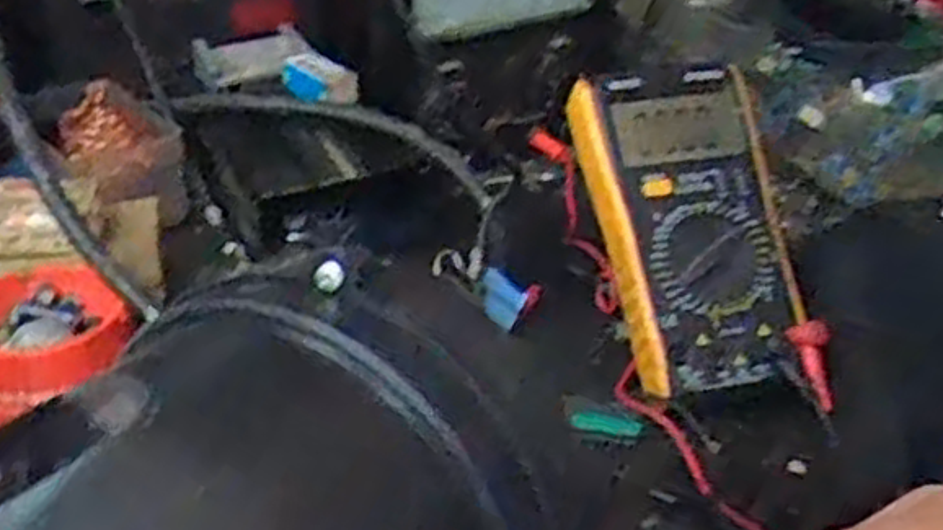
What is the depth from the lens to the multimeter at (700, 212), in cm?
51.3
